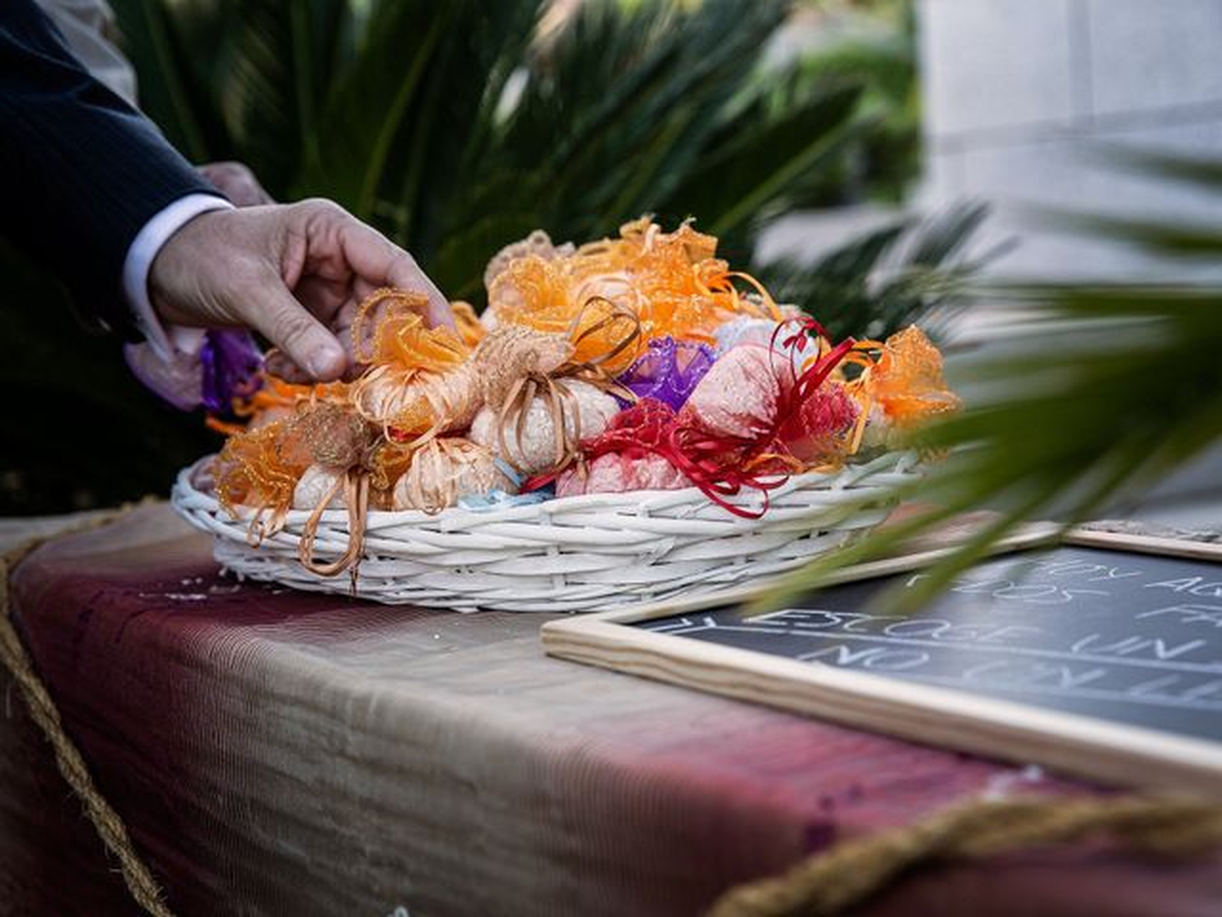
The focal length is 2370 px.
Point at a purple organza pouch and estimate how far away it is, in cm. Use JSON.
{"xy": [669, 371], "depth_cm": 116.3}
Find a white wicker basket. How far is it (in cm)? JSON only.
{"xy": [564, 545], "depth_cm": 108.6}
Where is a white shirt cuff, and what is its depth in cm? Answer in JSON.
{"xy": [144, 264], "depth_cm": 132.0}
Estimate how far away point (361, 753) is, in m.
0.995
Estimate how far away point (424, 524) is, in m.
1.108
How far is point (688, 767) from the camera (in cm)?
86.5
